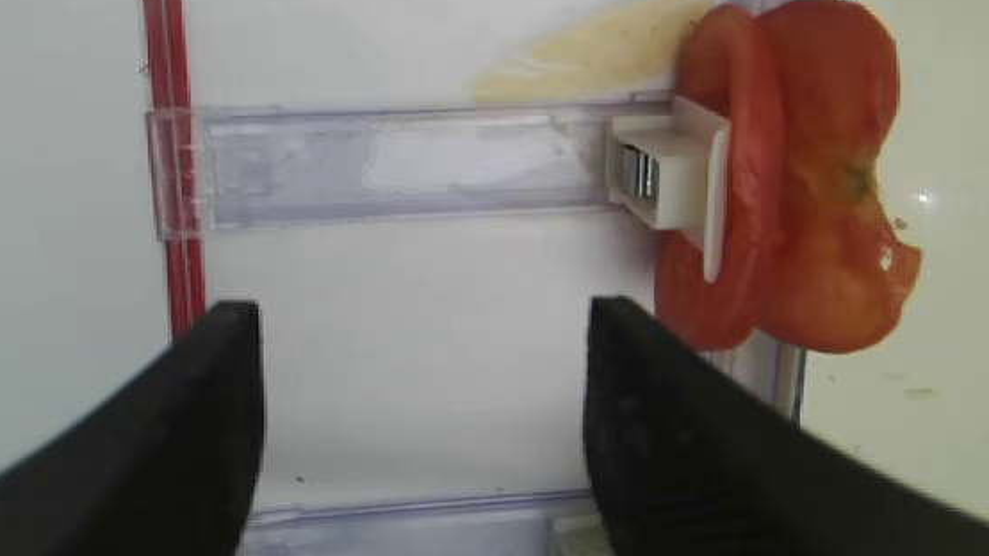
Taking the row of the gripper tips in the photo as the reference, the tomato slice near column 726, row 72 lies above it.
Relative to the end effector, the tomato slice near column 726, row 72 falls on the right.
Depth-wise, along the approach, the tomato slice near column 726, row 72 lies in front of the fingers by 11.6 centimeters.
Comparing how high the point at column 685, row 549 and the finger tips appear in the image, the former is lower.
